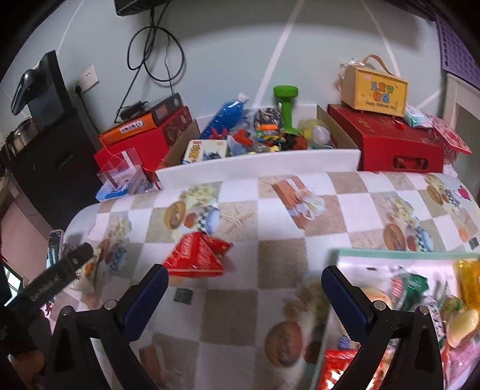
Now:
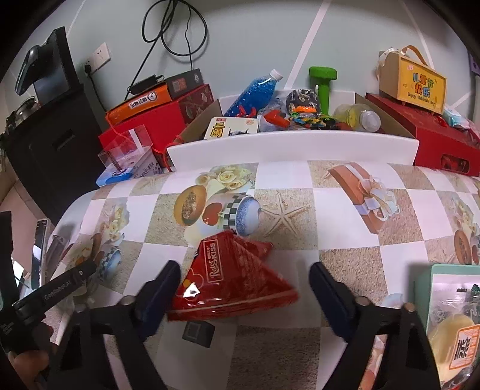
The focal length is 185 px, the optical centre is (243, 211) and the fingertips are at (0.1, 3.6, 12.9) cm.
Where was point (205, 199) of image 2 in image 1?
[185, 210]
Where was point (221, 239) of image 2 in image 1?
[191, 235]
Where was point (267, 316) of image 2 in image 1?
[222, 282]
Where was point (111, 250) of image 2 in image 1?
[119, 250]
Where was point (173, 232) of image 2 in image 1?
[165, 234]
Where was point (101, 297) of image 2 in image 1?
[114, 284]
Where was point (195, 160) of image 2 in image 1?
[177, 180]
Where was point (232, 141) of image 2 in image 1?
[203, 165]
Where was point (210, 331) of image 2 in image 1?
[190, 293]
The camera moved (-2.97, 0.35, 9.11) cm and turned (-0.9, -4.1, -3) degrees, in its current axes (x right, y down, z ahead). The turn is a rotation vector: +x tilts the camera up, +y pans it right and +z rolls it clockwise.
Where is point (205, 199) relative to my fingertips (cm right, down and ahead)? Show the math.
Match in image 1: (185, 210)
Lens distortion: small
With the camera's turn undone = (185, 210) rotated by (0.9, 4.1, 3) degrees = (199, 205)
Shift in x = 199 - 205 = -6 px, too small to triangulate
Depth by eye ≈ 20.1 cm
Right of the camera = (x - centre x) × depth / focal length = (205 - 243) × 20.1 / 185 = -4.1 cm
Down from the camera = (y - centre y) × depth / focal length = (199 - 211) × 20.1 / 185 = -1.3 cm
From the fingertips = (right, down, depth) - fingertips = (-4.1, -1.3, 20.1) - (0.1, 3.6, 12.9) = (-4.2, -4.9, 7.2) cm
Between the fingers? no
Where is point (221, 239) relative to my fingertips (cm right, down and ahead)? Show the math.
Match in image 1: (191, 235)
Lens distortion: too large to triangulate
Depth by eye ≈ 11.5 cm
Right of the camera = (x - centre x) × depth / focal length = (221 - 243) × 11.5 / 185 = -1.4 cm
Down from the camera = (y - centre y) × depth / focal length = (239 - 211) × 11.5 / 185 = 1.7 cm
From the fingertips = (right, down, depth) - fingertips = (-1.4, 1.7, 11.5) - (0.1, 3.6, 12.9) = (-1.5, -1.9, -1.4) cm
Between the fingers? no
